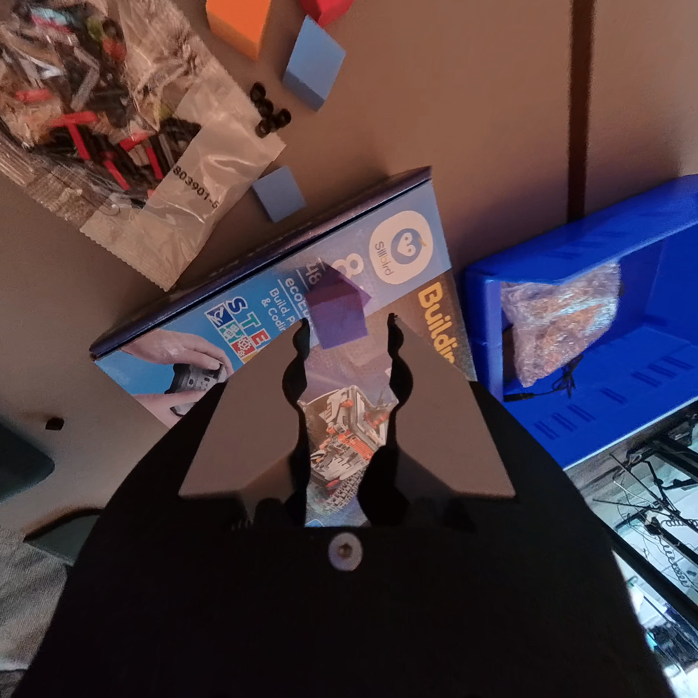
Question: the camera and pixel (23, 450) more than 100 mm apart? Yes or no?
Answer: yes

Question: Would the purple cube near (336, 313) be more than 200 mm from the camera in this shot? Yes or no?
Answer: no

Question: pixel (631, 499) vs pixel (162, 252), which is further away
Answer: pixel (631, 499)

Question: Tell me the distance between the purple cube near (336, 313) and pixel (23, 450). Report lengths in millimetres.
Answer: 264 mm

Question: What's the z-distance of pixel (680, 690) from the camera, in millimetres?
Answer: 3278 mm

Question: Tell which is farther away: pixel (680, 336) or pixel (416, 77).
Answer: pixel (680, 336)

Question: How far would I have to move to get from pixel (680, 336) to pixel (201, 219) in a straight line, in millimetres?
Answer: 544 mm

